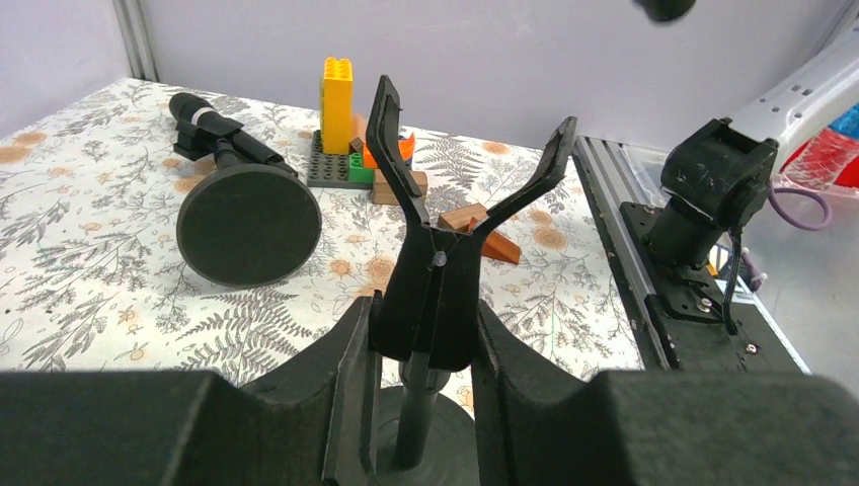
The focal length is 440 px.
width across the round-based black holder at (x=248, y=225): 10.7cm.
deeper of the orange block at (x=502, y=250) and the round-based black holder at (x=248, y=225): The orange block.
